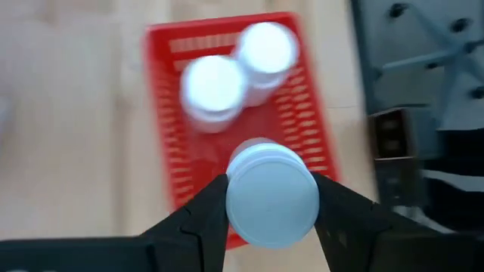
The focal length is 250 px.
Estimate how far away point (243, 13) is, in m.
0.241
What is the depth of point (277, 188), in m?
0.089
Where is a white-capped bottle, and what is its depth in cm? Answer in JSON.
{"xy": [272, 192], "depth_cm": 8.9}
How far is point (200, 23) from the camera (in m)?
0.171
